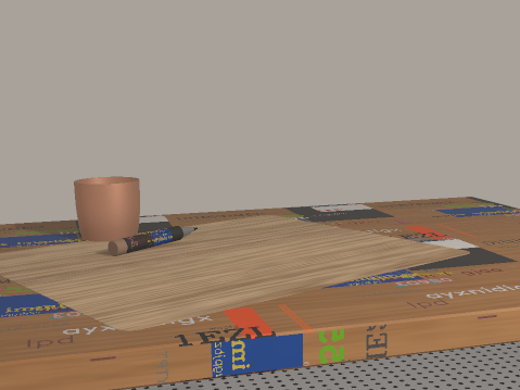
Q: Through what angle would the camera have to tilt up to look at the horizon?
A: 8°.
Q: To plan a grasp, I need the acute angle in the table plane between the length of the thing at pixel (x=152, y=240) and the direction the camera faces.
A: 35°.
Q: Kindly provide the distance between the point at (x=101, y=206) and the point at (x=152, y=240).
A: 3.3 inches.
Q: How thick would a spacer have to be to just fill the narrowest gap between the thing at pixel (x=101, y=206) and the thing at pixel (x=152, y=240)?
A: 1.8 inches.
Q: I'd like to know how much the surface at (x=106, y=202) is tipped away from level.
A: 88°.
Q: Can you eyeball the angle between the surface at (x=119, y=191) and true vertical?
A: 0°.
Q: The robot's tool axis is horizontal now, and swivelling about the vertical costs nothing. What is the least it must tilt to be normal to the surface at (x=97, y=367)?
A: 0°.
